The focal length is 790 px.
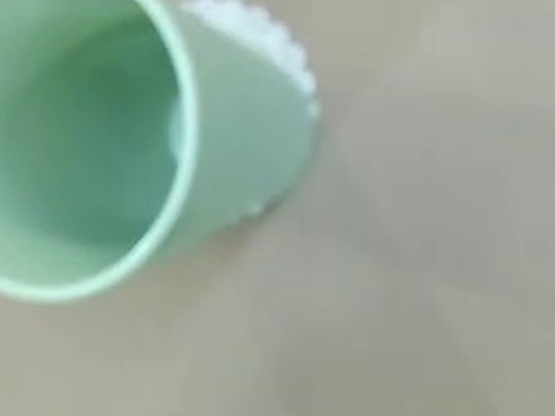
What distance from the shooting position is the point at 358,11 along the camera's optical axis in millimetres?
322

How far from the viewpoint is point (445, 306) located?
322 mm

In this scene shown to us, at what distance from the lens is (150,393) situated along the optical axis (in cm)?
36.3

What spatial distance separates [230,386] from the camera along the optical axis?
35.2cm

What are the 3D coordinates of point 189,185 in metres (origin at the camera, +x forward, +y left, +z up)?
(0.179, 0.020, 0.005)

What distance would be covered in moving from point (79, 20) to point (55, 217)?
6.5 cm

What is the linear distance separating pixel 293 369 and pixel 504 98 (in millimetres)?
147

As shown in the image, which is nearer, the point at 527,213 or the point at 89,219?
the point at 89,219

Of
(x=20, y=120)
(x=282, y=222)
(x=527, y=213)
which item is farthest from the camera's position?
(x=282, y=222)

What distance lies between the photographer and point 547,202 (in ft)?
1.01

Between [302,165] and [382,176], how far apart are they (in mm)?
33

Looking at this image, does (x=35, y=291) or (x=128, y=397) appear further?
(x=128, y=397)

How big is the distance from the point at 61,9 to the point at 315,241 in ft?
0.51

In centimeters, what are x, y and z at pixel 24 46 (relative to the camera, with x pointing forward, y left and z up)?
(22.9, 7.7, 5.0)

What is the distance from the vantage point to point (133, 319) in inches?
14.29

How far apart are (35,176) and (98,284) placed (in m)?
0.08

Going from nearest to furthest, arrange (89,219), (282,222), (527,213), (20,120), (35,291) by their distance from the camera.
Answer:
1. (35,291)
2. (20,120)
3. (89,219)
4. (527,213)
5. (282,222)

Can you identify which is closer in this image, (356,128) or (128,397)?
(356,128)

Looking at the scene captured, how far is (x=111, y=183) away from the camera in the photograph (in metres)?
0.30

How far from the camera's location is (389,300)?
0.33m

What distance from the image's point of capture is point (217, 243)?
0.35 meters

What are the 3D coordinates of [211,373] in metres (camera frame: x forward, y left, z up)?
(0.354, 0.031, -0.075)

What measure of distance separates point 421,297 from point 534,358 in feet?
0.18
